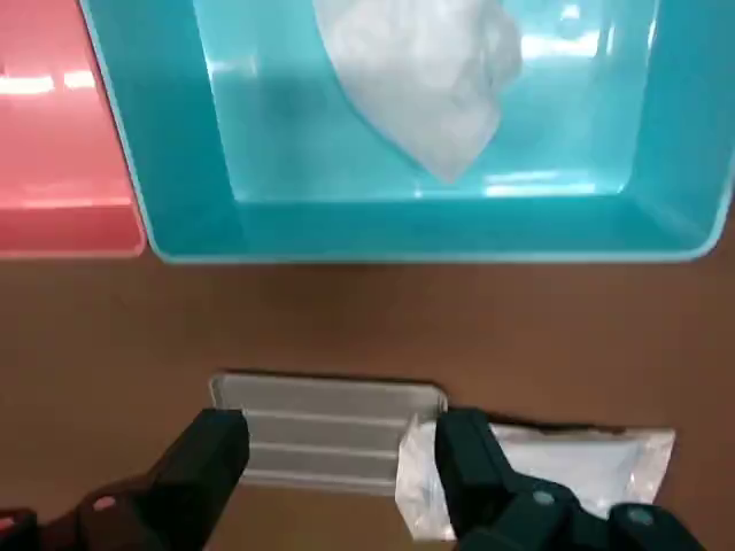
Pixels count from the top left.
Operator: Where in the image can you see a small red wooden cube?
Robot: No small red wooden cube in view, so I can't say.
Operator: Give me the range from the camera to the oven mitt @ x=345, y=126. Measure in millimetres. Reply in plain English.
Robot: I can't answer that: there isn't an oven mitt in the photo.
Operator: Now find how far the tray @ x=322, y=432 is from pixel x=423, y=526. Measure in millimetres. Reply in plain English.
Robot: Just about 134 millimeters.
